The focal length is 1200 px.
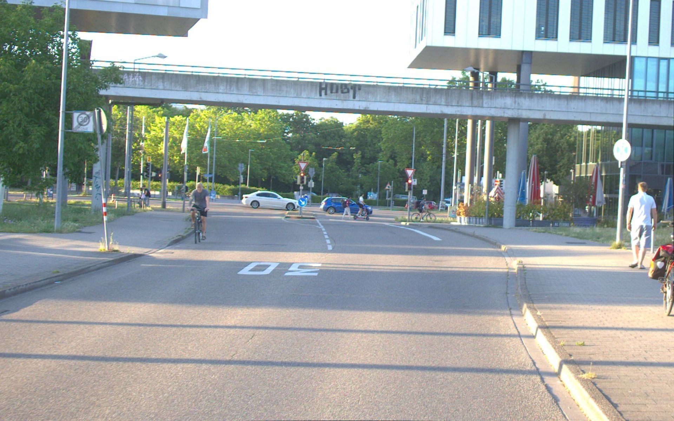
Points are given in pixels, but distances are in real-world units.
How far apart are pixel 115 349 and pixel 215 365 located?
4.71 feet

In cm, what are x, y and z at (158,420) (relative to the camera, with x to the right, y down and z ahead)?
(-122, 147, 833)

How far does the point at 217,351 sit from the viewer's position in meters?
11.8

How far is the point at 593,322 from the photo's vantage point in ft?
46.7

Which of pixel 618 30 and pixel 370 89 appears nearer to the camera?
pixel 370 89

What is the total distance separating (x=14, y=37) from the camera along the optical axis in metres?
40.9

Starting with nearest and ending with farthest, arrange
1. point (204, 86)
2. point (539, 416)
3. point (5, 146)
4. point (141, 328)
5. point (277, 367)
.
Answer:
point (539, 416) < point (277, 367) < point (141, 328) < point (5, 146) < point (204, 86)

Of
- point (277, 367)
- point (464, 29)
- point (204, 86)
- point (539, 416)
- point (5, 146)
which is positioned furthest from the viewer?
point (464, 29)

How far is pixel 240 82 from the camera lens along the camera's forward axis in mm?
59164

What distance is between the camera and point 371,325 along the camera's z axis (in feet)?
47.7

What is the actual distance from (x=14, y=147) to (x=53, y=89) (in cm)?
234

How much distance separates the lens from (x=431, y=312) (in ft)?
53.2

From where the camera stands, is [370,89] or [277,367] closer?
[277,367]

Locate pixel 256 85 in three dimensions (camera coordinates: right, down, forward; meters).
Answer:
(-3.88, -5.90, 59.19)

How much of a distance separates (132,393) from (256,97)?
165ft

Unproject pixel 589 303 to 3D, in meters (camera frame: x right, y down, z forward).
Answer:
(3.57, 1.36, 16.89)

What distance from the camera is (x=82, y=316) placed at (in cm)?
1495

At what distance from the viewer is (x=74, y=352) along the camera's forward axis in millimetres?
11626

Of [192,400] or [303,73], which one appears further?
[303,73]

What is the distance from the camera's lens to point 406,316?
15805mm

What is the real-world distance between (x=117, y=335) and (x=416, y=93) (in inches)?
1858

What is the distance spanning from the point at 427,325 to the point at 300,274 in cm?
876

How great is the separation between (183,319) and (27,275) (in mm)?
5924
